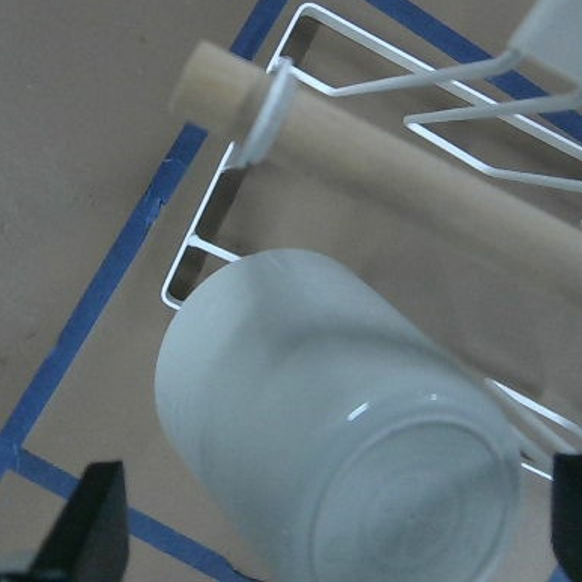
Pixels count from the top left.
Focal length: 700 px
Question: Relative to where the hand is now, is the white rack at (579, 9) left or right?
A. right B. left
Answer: A.

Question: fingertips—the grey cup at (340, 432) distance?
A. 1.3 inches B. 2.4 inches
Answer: A.

